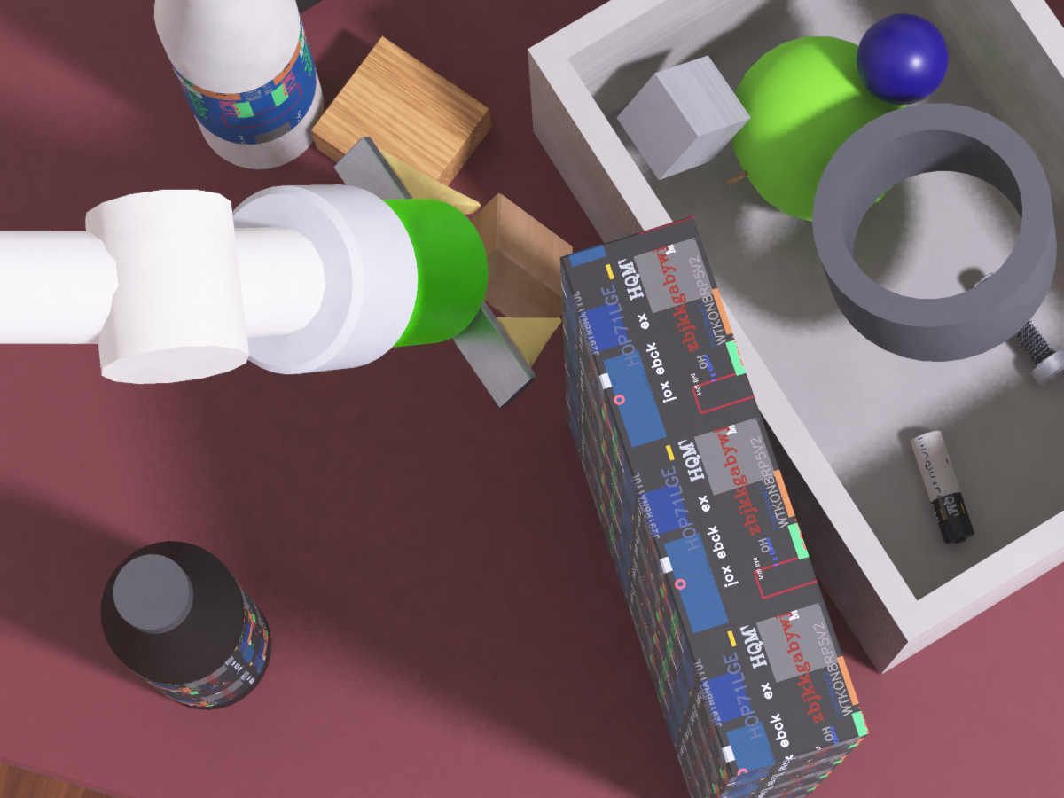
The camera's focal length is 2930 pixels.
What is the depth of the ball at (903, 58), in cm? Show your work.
Actual size ≈ 3.9 cm
Edge pixels: (869, 92), (935, 27)
Size in the image = sqrt((935 - 869)^2 + (92 - 27)^2) = 93 px
Distance = focal length * actual size / size in the image = 2930 * 3.9 / 93 = 122.9 cm
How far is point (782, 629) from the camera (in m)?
1.027
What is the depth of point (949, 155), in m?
1.268
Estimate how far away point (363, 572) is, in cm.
133.2
